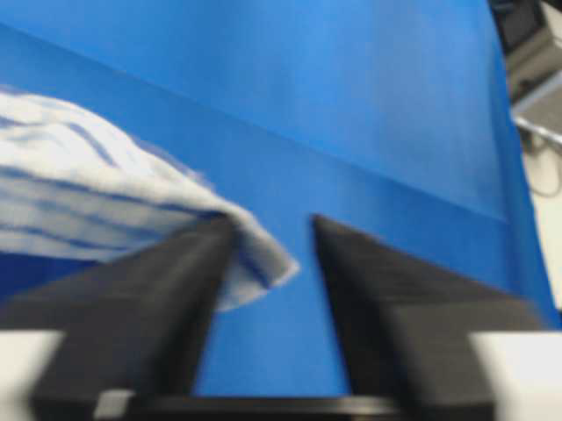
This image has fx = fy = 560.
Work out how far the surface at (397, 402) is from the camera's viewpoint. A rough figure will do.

Roughly 83 mm from the viewpoint.

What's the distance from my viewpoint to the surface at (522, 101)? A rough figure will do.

Maybe 1403 mm.

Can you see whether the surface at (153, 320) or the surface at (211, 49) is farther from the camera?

Looks like the surface at (211, 49).

